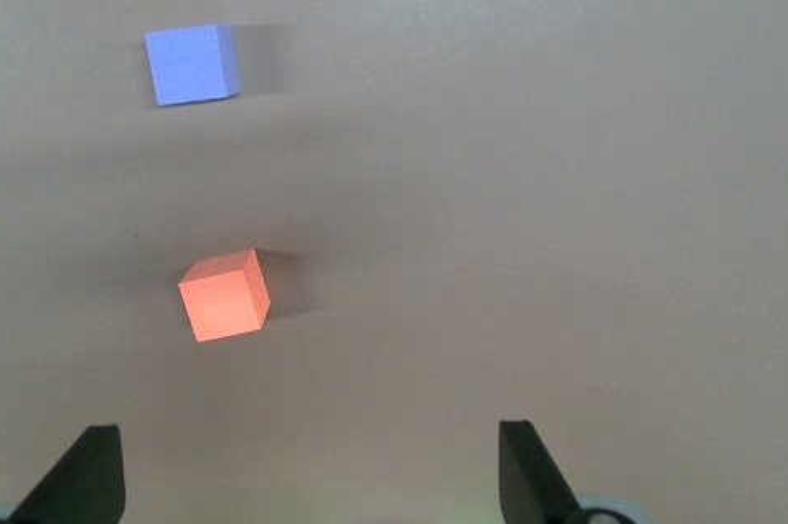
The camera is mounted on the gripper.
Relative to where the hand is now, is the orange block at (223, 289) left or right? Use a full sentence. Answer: The lateral correction needed for the orange block at (223, 289) is to the left.
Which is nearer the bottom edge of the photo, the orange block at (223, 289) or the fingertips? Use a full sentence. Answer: The fingertips are closer to the bottom edge than the orange block at (223, 289).
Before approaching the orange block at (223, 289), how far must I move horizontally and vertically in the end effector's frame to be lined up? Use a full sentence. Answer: Aligning the claw with the orange block at (223, 289) in the gripper's own frame takes 10.4 centimeters left and 6.9 centimeters down.
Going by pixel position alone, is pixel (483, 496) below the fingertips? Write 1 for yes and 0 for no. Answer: 1.
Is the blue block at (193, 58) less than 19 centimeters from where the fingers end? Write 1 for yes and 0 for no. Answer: 0
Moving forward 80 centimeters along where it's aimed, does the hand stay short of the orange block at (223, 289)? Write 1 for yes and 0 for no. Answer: 0
